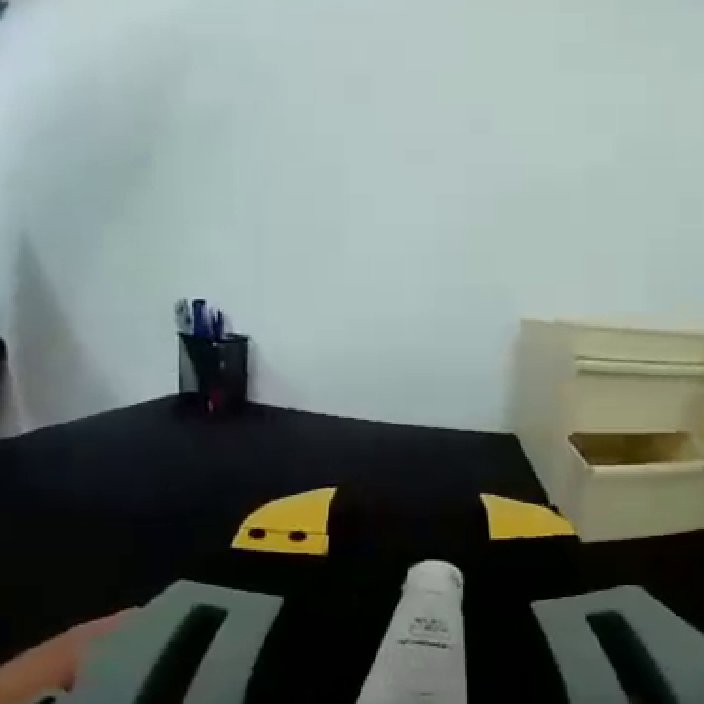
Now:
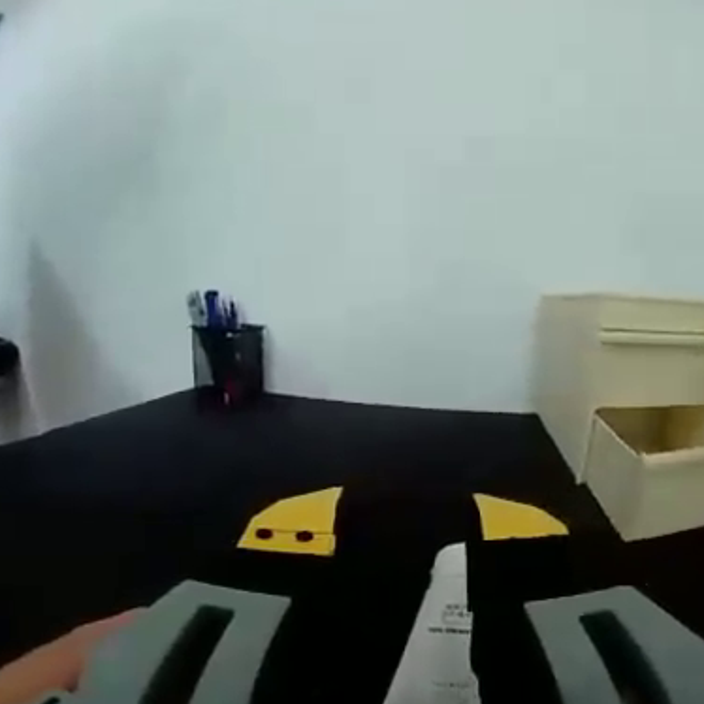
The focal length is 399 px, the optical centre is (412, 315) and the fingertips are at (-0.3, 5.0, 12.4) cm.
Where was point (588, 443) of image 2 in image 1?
[562, 467]
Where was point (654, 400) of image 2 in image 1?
[629, 426]
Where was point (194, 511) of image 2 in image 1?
[189, 512]
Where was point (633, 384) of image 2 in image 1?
[609, 410]
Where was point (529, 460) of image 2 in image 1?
[509, 477]
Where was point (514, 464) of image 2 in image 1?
[494, 480]
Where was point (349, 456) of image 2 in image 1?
[335, 464]
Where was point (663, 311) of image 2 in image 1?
[641, 340]
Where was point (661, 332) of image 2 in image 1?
[637, 360]
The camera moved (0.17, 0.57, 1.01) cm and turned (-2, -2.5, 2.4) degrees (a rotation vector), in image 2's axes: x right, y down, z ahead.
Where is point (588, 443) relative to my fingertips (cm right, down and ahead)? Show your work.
Match in image 1: (562, 467)
Lens distortion: too large to triangulate
Depth by eye ≈ 27.2 cm
Right of the camera ≈ 13.3 cm
Down from the camera ≈ 9.7 cm
From the fingertips = (right, down, depth) - fingertips = (13.3, 9.7, 27.2) - (-0.3, 5.0, 12.4) = (13.6, 4.7, 14.8) cm
Between the fingers? no
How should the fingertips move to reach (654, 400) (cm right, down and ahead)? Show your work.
Match in image 1: (629, 426)
Lens distortion: too large to triangulate
Depth by eye ≈ 26.7 cm
Right of the camera ≈ 18.9 cm
Down from the camera ≈ 6.6 cm
From the fingertips = (right, down, depth) - fingertips = (18.9, 6.6, 26.7) - (-0.3, 5.0, 12.4) = (19.2, 1.6, 14.3) cm
Between the fingers? no
